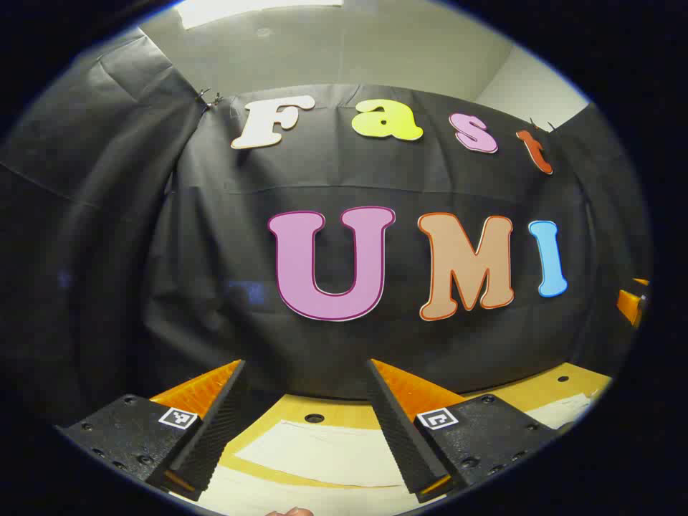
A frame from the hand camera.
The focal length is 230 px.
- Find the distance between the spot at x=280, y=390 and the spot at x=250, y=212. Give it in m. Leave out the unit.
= 0.653
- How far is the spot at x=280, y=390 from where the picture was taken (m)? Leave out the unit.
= 0.607
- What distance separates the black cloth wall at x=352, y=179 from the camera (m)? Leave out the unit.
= 0.658
